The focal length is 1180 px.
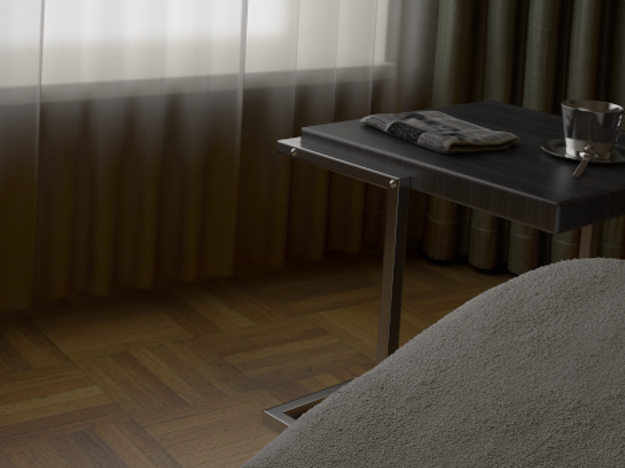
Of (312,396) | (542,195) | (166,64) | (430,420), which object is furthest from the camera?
(166,64)

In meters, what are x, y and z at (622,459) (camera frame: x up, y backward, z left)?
(-0.19, -1.08, -0.27)

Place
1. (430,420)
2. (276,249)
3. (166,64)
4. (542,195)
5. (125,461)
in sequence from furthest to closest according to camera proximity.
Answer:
(276,249) → (166,64) → (125,461) → (542,195) → (430,420)

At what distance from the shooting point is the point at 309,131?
6.37 ft

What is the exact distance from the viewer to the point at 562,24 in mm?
2734

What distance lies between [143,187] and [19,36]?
0.43 metres

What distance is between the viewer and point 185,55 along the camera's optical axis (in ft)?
8.18

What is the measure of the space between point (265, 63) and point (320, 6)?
0.60 ft

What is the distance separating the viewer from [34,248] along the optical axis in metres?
2.40

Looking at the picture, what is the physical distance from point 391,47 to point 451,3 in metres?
0.18

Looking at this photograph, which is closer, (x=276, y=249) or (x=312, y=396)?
(x=312, y=396)

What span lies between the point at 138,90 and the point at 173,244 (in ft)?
1.19

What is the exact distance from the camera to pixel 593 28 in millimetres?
2643

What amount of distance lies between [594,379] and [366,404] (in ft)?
0.74

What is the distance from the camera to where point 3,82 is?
7.36 ft

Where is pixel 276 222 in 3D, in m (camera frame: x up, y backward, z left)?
(0.03, -2.72, 0.08)

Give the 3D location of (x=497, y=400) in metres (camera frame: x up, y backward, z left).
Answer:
(-0.16, -1.18, -0.18)

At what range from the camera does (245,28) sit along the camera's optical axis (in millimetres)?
2513

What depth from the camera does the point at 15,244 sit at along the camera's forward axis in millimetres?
2376

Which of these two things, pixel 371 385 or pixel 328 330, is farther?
pixel 328 330

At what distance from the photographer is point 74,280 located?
2.52 m

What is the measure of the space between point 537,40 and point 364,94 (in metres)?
0.42

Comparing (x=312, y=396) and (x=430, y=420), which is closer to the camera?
(x=430, y=420)
